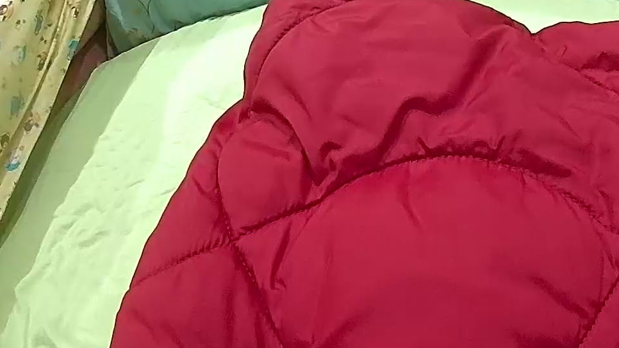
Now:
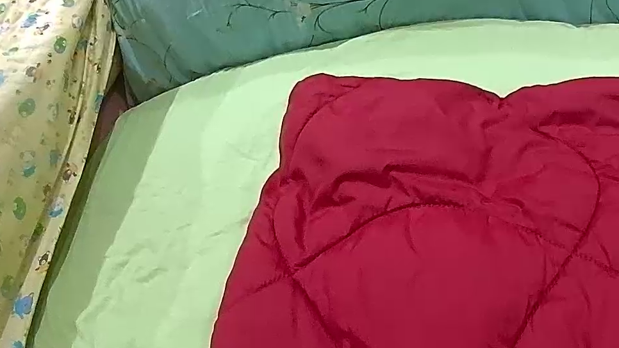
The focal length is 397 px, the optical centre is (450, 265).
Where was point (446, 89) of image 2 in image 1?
[467, 9]
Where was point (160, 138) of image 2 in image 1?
[131, 88]
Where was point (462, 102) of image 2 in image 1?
[488, 26]
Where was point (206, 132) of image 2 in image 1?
[178, 81]
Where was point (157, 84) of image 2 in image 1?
[138, 34]
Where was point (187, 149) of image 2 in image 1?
[155, 98]
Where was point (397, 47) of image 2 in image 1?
out of view
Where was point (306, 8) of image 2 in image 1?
out of view
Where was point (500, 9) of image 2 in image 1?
out of view
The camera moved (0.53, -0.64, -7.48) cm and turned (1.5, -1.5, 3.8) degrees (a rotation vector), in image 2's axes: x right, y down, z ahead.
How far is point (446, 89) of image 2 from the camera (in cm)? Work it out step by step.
Same point in image 1: (467, 9)
Lens distortion: too large to triangulate
Depth ≈ 24.7 cm
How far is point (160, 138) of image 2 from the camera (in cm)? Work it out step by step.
Same point in image 1: (131, 88)
Lens distortion: too large to triangulate
Depth ≈ 42.6 cm
